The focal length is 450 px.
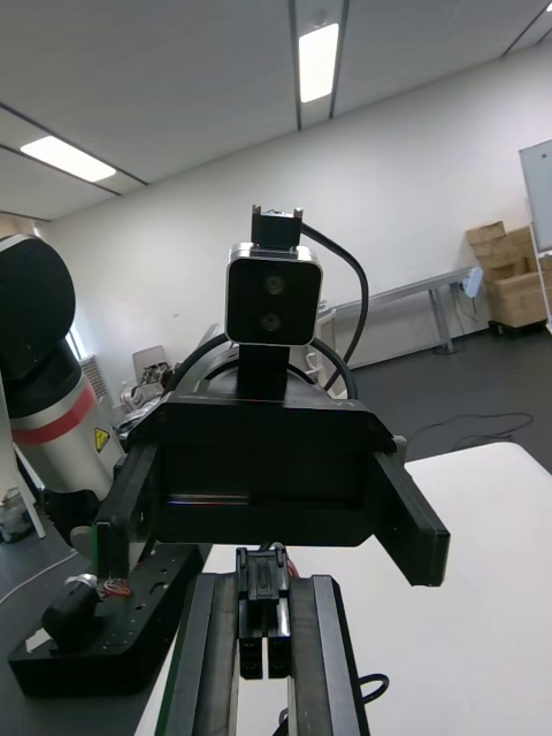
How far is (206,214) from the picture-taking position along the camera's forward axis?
4.947m

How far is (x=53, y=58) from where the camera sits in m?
2.552

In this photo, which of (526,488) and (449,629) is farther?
(526,488)

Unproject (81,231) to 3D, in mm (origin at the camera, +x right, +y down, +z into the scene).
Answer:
(-2167, -1583, 5169)

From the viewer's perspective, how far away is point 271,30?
2908mm

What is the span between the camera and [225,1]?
8.286ft

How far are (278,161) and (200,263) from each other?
136.7 cm

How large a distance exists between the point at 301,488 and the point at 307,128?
5159mm

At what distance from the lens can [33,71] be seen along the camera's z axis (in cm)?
262.3

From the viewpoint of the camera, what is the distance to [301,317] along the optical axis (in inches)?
8.02

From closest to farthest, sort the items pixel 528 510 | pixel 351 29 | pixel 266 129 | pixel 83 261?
pixel 528 510 → pixel 351 29 → pixel 266 129 → pixel 83 261

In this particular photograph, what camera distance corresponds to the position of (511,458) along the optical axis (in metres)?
0.996

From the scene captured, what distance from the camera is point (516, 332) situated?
4574 mm

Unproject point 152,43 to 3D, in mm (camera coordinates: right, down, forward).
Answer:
(-704, -1959, 2682)

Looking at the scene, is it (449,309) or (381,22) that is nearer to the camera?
(381,22)

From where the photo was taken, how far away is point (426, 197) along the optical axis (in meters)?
4.602

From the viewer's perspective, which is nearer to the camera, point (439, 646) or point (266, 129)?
point (439, 646)

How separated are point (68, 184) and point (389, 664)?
4865 millimetres

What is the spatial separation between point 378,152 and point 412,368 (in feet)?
7.342

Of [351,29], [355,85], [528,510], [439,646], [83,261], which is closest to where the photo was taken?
[439,646]

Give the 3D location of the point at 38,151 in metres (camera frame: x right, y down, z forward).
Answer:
(-1.834, -1.733, 3.552)

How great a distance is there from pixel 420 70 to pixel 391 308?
2.231m

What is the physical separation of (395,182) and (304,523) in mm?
5016
